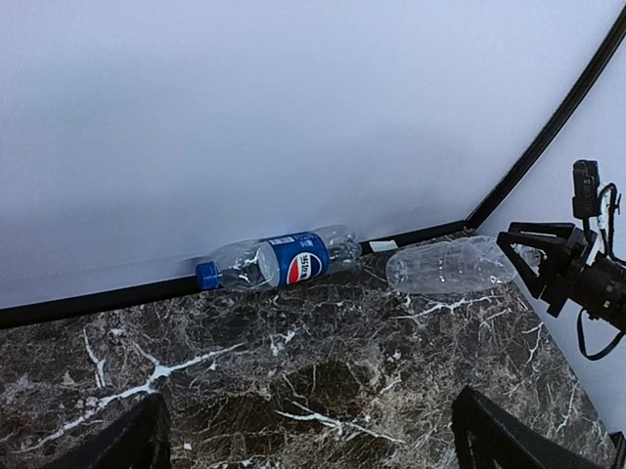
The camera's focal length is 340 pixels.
### A point further along the ray from the dotted blue label seen at [303, 256] past the blue cap seen at [207, 273] lies on which side of the blue cap seen at [207, 273], right or left?
left

### Quick one: tapping the blue cap seen at [207, 273] to move it farther from the dotted blue label seen at [303, 256]. right or left side, as seen in the image?
right

